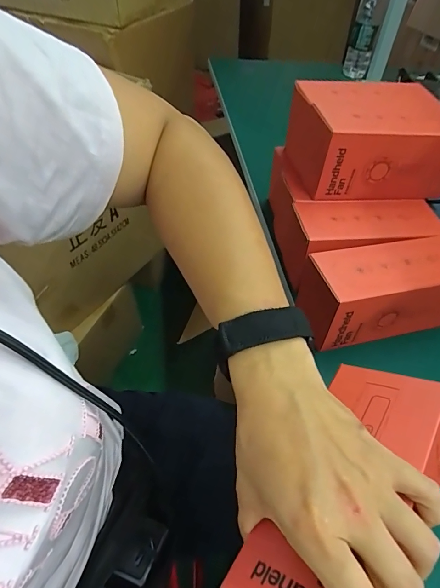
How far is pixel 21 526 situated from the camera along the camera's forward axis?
175 millimetres

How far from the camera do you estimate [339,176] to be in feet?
1.464

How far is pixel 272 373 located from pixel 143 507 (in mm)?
253

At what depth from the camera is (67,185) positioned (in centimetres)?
25.0

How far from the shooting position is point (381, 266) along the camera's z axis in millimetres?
379

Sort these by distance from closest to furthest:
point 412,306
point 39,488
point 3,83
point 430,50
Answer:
point 39,488, point 3,83, point 412,306, point 430,50

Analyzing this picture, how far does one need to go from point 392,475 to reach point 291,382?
0.244ft

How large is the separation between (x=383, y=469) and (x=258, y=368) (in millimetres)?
88

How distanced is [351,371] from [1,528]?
0.796 feet

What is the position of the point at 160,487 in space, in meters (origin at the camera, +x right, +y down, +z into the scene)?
(-0.062, 0.207, 0.369)

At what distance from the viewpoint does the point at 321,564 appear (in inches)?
5.95

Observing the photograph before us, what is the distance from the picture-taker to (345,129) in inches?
16.25

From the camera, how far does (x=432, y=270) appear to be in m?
0.377

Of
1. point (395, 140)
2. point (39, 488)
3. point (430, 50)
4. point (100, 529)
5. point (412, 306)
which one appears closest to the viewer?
point (39, 488)

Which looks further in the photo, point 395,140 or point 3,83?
point 395,140

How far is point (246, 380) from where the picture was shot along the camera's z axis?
208 millimetres

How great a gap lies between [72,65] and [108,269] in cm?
70.2

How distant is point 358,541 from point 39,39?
1.033 feet

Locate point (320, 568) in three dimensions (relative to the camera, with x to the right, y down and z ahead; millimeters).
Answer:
(47, 128, 151)

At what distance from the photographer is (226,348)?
217mm

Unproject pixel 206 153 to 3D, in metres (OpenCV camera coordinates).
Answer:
(-0.008, -0.105, 0.296)

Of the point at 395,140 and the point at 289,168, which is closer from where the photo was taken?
the point at 395,140

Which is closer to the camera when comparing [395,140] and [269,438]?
[269,438]
